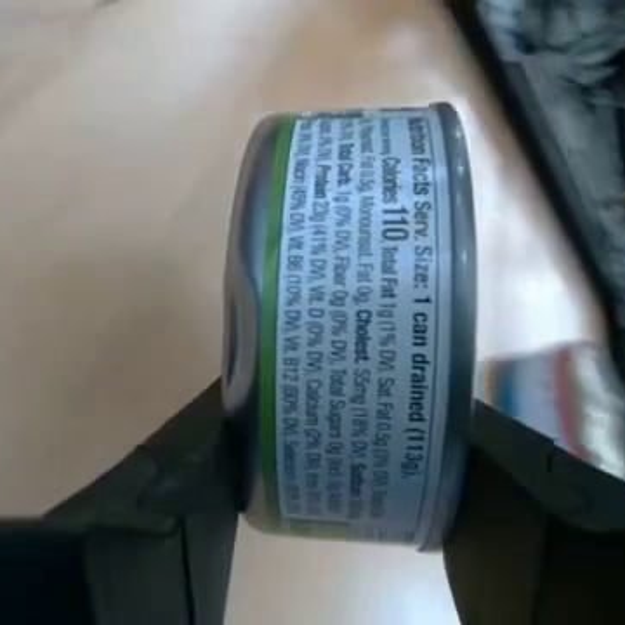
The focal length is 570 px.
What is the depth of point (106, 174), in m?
0.15
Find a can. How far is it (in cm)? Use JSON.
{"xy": [349, 278], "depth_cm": 7.9}
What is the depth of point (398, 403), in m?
0.08
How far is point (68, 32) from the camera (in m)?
0.15
